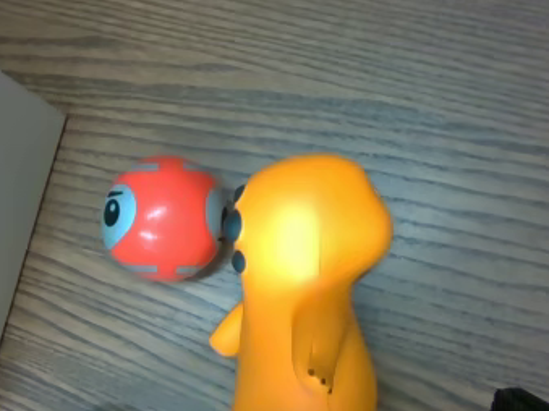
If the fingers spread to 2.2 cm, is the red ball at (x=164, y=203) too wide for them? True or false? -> True.
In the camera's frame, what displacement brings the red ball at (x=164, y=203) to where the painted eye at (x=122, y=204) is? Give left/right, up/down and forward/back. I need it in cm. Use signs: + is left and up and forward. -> [1.8, -0.1, 0.2]
